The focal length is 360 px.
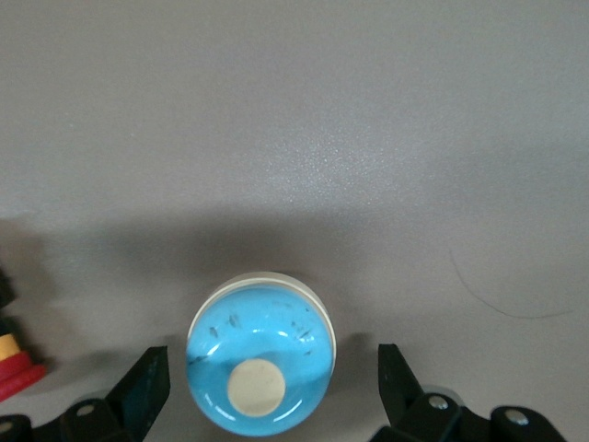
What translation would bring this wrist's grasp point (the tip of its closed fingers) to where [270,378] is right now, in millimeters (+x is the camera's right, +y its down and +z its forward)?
(2, -6, -41)

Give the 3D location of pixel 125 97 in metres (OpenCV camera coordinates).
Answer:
(-0.075, -0.055, 0.155)

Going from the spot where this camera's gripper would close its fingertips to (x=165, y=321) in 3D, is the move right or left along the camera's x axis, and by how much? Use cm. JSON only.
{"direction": "left", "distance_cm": 4.8}

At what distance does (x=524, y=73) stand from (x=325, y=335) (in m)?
0.15

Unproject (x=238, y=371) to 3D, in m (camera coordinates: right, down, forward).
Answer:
(-0.020, 0.052, 0.123)

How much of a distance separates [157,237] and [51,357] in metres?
0.07

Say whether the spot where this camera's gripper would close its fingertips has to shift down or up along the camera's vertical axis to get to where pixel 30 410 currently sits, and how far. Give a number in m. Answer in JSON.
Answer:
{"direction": "down", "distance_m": 0.024}

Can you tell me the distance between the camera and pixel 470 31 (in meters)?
0.16

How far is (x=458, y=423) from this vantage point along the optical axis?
0.320 feet

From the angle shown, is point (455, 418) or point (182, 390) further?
point (182, 390)

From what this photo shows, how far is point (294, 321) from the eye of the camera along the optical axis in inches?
5.18

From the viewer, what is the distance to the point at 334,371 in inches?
6.45

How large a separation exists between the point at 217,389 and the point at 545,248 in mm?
157

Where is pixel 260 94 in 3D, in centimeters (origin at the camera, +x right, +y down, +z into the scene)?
(-1.6, -5.6, 15.7)

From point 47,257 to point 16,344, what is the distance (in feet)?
0.12

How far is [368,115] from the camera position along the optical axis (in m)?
0.16

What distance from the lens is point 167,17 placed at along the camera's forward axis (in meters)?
0.15

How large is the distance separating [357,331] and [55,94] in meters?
0.17

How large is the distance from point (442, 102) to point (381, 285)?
3.44 inches

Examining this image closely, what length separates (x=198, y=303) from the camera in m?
0.16

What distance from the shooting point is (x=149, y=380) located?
131mm

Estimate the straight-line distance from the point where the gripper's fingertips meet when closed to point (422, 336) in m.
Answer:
0.07

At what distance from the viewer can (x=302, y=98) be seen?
0.16m

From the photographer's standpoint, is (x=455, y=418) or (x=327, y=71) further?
(x=327, y=71)
